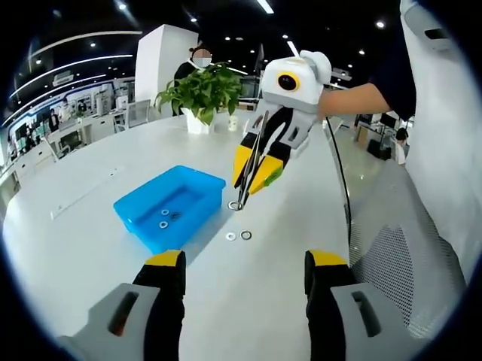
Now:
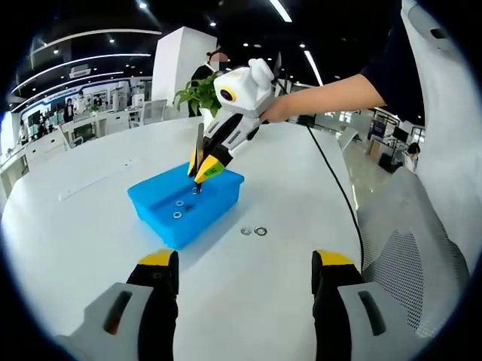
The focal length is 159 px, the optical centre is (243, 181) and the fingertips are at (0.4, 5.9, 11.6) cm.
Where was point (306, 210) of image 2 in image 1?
[294, 209]
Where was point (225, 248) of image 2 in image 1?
[212, 255]
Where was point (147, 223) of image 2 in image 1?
[136, 235]
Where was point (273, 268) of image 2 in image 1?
[260, 272]
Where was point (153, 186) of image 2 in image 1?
[139, 197]
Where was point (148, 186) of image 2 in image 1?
[134, 197]
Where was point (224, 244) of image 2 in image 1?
[211, 251]
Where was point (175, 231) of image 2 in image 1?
[162, 241]
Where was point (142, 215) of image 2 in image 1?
[130, 227]
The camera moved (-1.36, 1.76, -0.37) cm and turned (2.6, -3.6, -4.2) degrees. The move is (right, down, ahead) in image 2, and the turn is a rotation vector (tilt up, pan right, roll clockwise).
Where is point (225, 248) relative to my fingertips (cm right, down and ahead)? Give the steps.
Match in image 1: (212, 255)
Lens distortion: too large to triangulate
Depth: about 20.4 cm
Right of the camera: about -2.5 cm
Down from the camera: about 9.2 cm
Offset = (right, down, depth) - fingertips = (-2.5, 9.2, 20.4) - (0.4, 5.9, 11.6) = (-2.9, 3.3, 8.8) cm
Between the fingers? no
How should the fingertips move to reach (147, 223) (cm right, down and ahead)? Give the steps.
Match in image 1: (136, 235)
Lens distortion: too large to triangulate
Depth: about 20.6 cm
Right of the camera: about -14.7 cm
Down from the camera: about 6.5 cm
Offset = (right, down, depth) - fingertips = (-14.7, 6.5, 20.6) - (0.4, 5.9, 11.6) = (-15.1, 0.6, 9.0) cm
Between the fingers? no
